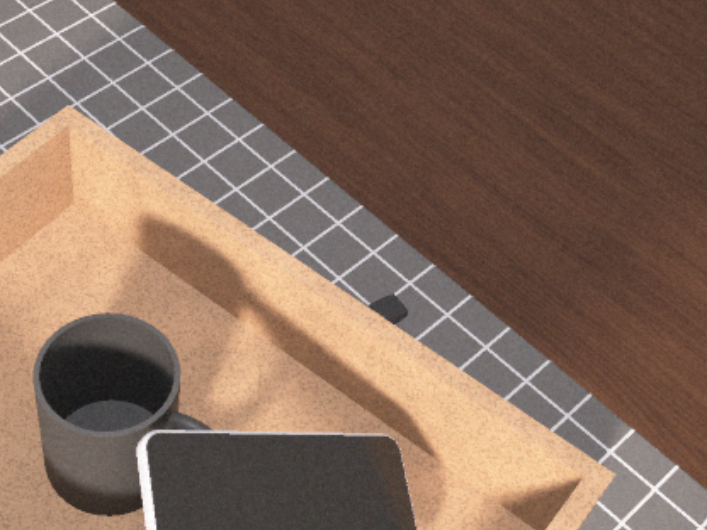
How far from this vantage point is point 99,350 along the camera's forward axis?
2.109 ft

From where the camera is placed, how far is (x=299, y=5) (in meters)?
1.932

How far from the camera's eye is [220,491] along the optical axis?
0.581 m

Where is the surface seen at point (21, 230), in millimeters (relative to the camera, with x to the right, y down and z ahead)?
(-204, -22, 737)

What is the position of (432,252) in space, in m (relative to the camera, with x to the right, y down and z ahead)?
(0.106, -0.017, 1.663)

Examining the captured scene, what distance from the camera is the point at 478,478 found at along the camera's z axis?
2.236 feet

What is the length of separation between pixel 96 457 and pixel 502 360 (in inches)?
10.62

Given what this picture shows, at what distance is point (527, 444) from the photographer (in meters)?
0.633

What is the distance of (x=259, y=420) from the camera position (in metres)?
0.696

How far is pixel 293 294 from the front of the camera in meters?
0.681

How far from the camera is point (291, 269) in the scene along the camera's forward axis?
0.674 meters

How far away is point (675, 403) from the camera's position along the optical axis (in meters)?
1.567

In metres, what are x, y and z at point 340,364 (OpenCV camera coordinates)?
(-0.007, 0.057, 0.696)
